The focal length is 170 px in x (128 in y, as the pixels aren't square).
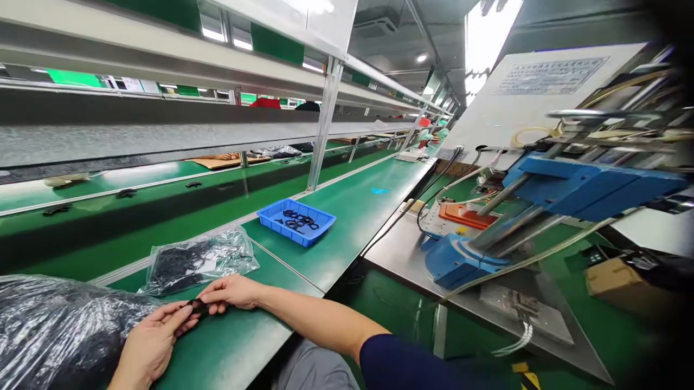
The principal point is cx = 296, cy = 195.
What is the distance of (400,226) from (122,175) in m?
1.559

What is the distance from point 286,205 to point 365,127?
1.059 meters

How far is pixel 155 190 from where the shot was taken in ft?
2.813

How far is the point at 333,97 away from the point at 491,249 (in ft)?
2.582

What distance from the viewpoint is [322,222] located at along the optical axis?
0.652 m

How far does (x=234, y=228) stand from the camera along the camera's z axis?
1.911 ft

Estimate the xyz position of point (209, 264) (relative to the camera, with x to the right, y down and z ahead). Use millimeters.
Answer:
(-243, 258, 475)

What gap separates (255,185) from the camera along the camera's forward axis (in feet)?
4.608

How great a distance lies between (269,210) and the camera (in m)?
0.676

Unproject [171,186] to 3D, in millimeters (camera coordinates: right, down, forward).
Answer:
(-658, -62, 894)

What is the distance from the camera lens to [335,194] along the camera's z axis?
0.999m

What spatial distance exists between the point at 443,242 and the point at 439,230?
6.5 centimetres

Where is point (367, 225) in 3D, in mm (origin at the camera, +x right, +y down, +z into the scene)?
(322, 180, 768)

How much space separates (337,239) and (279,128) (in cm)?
61.7

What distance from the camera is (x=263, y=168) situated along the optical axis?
4.517 feet

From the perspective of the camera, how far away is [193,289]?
0.421m

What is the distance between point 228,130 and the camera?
1.818 feet
